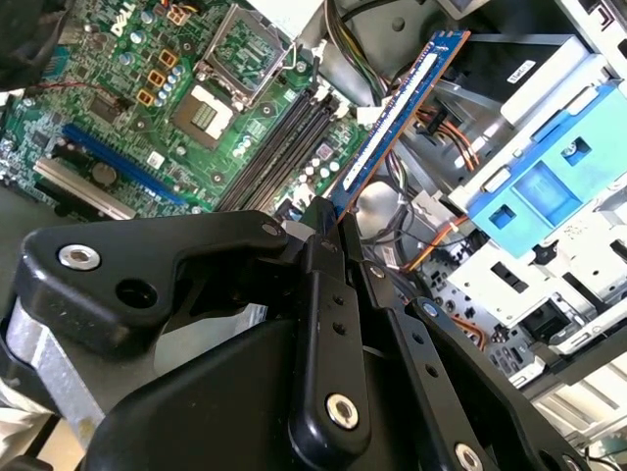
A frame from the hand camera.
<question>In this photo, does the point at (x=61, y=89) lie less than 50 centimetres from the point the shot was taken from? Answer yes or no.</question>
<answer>Yes</answer>
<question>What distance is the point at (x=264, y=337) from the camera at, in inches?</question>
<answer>The camera is 3.1 inches from the point at (x=264, y=337).</answer>
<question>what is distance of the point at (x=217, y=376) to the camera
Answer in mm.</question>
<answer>Roughly 66 millimetres from the viewpoint.</answer>
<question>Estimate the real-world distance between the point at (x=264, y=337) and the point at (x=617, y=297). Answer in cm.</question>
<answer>Roughly 24.6 centimetres.</answer>
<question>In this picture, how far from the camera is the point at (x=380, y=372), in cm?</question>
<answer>The depth is 8.4 centimetres.</answer>
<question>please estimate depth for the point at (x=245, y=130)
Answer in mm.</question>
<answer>325 millimetres, roughly.</answer>
